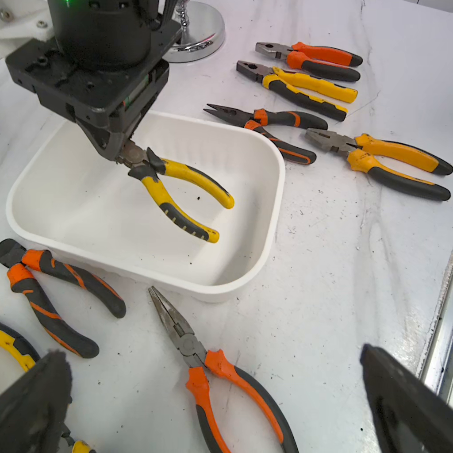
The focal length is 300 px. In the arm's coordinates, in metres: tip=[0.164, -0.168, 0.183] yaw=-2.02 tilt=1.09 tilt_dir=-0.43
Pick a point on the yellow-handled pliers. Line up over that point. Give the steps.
Yellow-handled pliers: pixel (151, 186)
Where the gripper would land: (213, 395)
Error right in the image ≈ -0.045 m
Error up in the image ≈ 0.124 m
Image right, in the arm's axes = (cos(yaw), sin(yaw)) = (cos(-2.02), sin(-2.02)) = (-0.434, -0.901)
Image up, in the arm's axes = (-sin(yaw), cos(yaw)) = (0.901, -0.434)
Move = error right * image right + error up * image up = -0.045 * (-0.434, -0.901) + 0.124 * (0.901, -0.434) = (0.131, -0.013) m
Target = tip + move = (0.164, -0.168) + (0.131, -0.013) = (0.295, -0.181) m
Distance to move = sqrt(0.131^2 + (-0.013)^2) = 0.132 m
Already lined up (within 0.02 m)? 0.132 >= 0.02, so no
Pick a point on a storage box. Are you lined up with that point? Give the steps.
Storage box: pixel (270, 220)
Where the gripper would land: (213, 395)
Error right in the image ≈ 0.049 m
Error up in the image ≈ 0.110 m
Image right, in the arm's axes = (cos(yaw), sin(yaw)) = (cos(-2.02), sin(-2.02)) = (-0.434, -0.901)
Image up, in the arm's axes = (-sin(yaw), cos(yaw)) = (0.901, -0.434)
Move = error right * image right + error up * image up = 0.049 * (-0.434, -0.901) + 0.110 * (0.901, -0.434) = (0.078, -0.092) m
Target = tip + move = (0.164, -0.168) + (0.078, -0.092) = (0.242, -0.260) m
Distance to move = sqrt(0.078^2 + (-0.092)^2) = 0.121 m
Lined up (within 0.02 m)? 0.121 >= 0.02, so no
